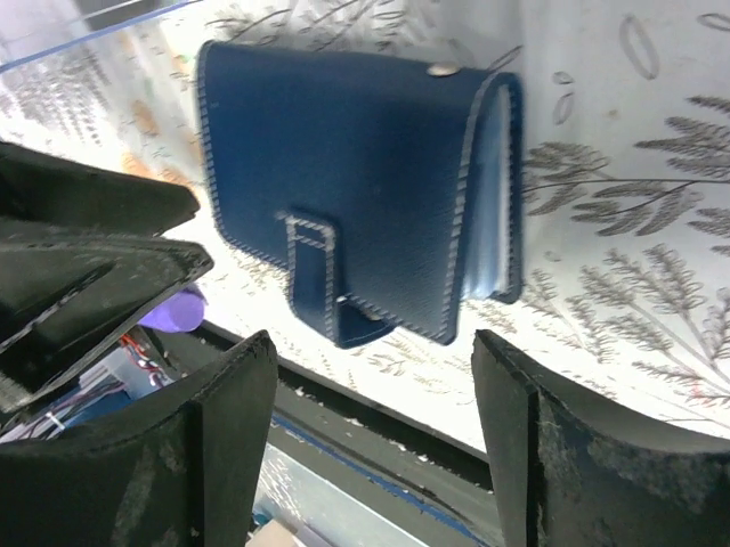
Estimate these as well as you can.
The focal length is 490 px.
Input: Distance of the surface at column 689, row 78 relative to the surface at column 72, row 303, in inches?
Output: approx. 7.7 inches
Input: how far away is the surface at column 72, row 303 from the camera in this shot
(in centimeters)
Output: approx. 18.0 centimeters
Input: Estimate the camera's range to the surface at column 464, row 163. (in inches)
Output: approx. 4.5 inches
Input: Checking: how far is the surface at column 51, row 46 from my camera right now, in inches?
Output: approx. 10.1 inches
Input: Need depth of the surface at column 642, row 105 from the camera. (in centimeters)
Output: approx. 10.2 centimeters
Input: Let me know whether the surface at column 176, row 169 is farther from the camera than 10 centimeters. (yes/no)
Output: yes
